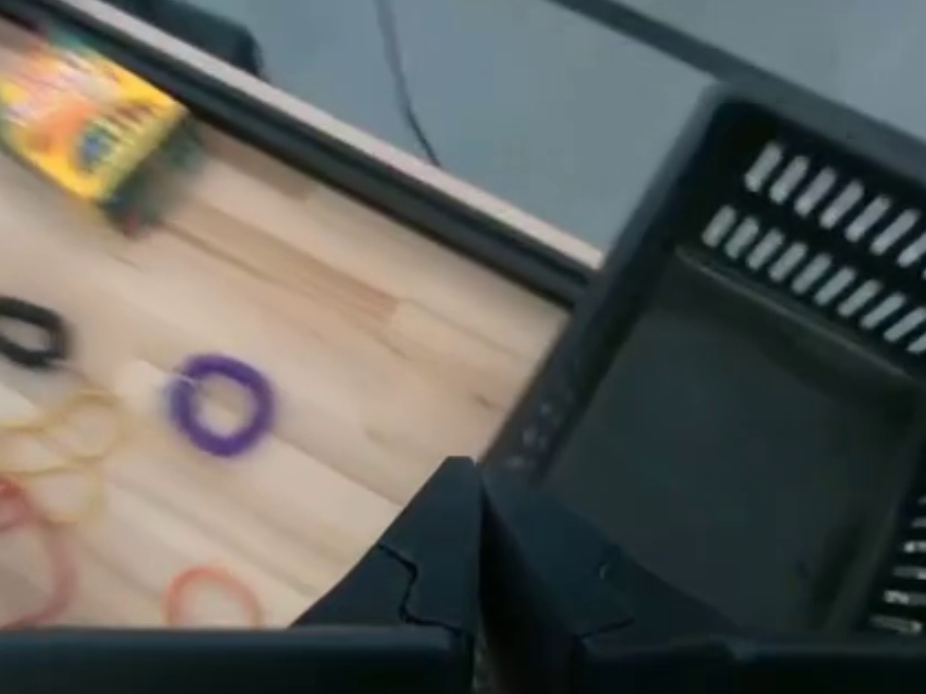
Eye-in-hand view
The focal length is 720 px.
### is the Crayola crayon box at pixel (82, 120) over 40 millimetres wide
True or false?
true

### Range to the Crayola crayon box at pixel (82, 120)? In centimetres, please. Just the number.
38.0

